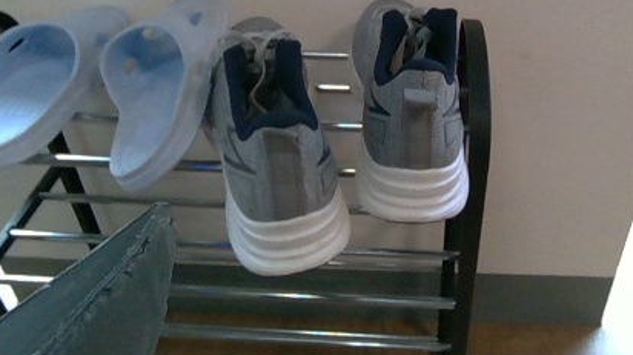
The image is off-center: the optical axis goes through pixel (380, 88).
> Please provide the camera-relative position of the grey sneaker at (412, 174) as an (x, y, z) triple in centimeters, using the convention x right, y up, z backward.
(2.3, -6.0, -42.6)
